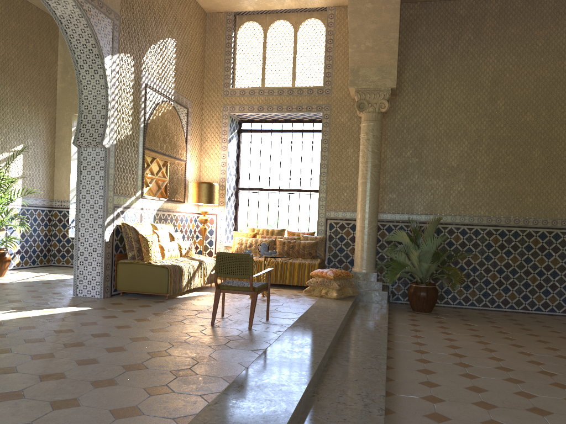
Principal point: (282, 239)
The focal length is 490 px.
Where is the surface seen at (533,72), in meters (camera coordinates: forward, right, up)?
(12.84, 6.58, 4.38)

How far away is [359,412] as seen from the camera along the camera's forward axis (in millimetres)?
5006

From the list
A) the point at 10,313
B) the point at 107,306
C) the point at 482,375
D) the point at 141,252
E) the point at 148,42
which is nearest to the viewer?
the point at 482,375

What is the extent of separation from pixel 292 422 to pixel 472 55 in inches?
475

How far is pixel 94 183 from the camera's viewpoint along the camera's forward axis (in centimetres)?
1009

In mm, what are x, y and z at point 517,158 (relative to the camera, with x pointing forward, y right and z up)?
(12966, 6202, 2138)

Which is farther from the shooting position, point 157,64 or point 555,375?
point 157,64

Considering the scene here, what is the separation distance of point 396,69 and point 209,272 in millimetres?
7033

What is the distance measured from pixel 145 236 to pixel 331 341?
511 centimetres

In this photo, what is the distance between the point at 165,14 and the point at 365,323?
8.97m

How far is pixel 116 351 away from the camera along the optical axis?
6189mm

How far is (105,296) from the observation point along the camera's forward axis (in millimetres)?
10226

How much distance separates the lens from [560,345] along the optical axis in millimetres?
9312

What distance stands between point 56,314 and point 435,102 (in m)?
10.7

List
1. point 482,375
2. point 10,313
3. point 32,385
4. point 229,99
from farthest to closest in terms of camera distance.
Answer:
point 229,99 > point 10,313 > point 482,375 > point 32,385

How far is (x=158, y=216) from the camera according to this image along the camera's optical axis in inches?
488

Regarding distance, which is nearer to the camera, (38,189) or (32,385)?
(32,385)

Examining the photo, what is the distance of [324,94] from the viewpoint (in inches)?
553

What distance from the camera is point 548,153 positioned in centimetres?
1280

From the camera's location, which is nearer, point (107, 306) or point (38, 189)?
point (107, 306)

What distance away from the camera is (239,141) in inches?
614

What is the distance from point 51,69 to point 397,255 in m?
12.3

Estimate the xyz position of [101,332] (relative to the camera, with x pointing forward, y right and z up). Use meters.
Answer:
(7.15, -2.65, -1.36)
